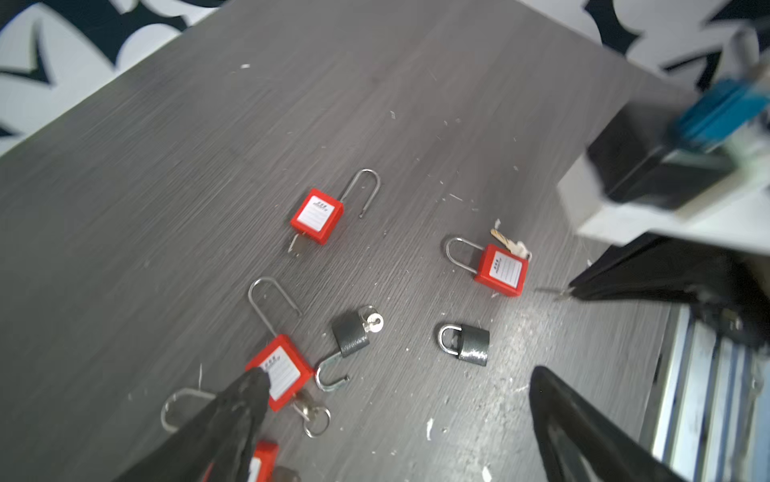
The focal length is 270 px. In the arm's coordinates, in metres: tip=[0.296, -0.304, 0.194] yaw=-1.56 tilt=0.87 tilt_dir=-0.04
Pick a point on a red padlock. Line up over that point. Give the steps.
Red padlock: pixel (314, 221)
Where the gripper would land: (381, 364)
Gap right in the image ≈ -0.073 m
Gap up in the image ≈ 0.129 m
Image right, in the arm's axes = (cos(yaw), sin(yaw)) = (cos(-1.56), sin(-1.56)) = (0.011, -1.000)
Image up, in the arm's axes = (-sin(yaw), cos(yaw)) = (1.000, 0.011)
Move = gap right × image right + gap up × image up = -0.073 × (0.011, -1.000) + 0.129 × (1.000, 0.011) = (0.128, 0.074) m
Goal = tip + move = (0.296, -0.304) + (0.128, 0.074) = (0.424, -0.230) m
Length of the move = √(0.128² + 0.074²) = 0.148 m
Already lined up (within 0.02 m)? 0.148 ≥ 0.02, so no
